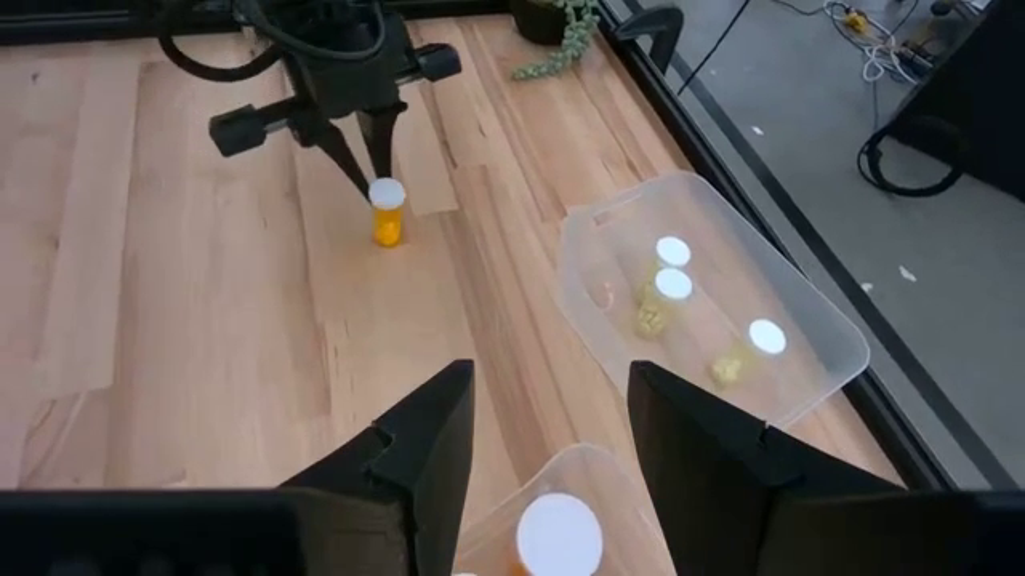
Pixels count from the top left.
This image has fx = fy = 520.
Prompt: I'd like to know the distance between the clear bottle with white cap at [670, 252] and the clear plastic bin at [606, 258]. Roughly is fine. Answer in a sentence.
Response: They're about 0.08 m apart.

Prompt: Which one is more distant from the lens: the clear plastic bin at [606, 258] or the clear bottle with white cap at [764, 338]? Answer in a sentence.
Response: The clear plastic bin is farther.

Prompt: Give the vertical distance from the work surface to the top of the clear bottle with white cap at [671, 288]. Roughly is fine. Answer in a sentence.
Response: Its top is 0.07 m up.

